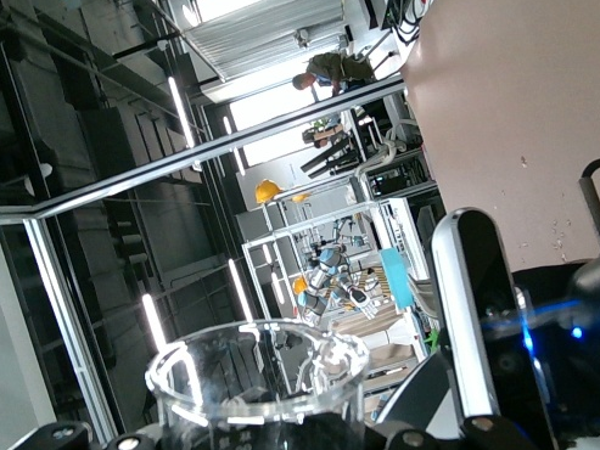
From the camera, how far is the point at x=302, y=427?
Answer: 9.5 centimetres
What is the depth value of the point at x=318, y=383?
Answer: 12.4 centimetres
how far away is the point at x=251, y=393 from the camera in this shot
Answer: 12.7 centimetres
